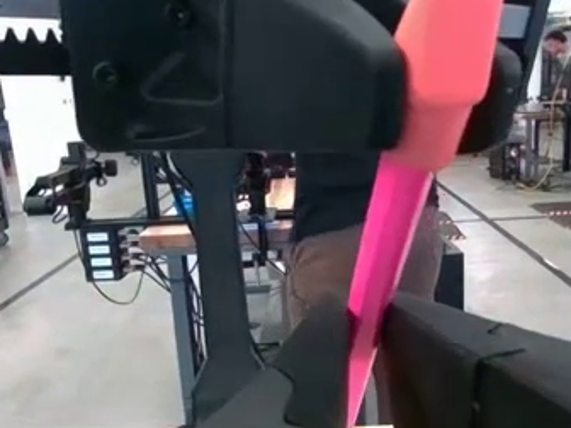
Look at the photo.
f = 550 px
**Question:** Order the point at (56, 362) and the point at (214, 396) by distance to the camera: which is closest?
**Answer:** Looks like the point at (214, 396).

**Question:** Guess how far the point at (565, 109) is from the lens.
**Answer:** The depth is 5.26 metres.

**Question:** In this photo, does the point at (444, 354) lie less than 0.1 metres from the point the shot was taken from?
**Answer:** Yes.

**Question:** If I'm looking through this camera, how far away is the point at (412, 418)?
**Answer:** I'd estimate 0.09 metres.

